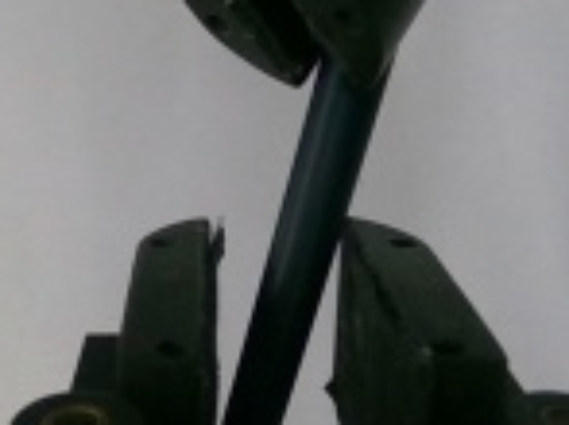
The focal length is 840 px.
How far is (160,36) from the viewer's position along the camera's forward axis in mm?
250

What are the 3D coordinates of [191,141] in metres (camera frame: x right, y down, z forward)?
(-0.027, -0.020, 0.236)

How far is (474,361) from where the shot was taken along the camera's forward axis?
7.4cm

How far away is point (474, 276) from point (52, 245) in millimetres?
150

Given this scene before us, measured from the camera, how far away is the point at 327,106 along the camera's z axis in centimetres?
8.0

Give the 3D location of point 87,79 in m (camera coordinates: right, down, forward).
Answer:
(-0.065, -0.044, 0.271)

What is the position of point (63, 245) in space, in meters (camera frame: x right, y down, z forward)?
(-0.073, 0.011, 0.269)

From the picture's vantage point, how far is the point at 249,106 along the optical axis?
223 millimetres

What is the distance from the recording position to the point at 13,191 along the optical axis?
0.29m

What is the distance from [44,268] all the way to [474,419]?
222 millimetres

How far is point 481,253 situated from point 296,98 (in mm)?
64

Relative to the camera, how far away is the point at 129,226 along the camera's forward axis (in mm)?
249

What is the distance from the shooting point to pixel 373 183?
0.642 feet

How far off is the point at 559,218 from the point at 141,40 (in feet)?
0.46

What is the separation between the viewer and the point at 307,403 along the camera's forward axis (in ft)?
0.66

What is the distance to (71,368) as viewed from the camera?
259 mm
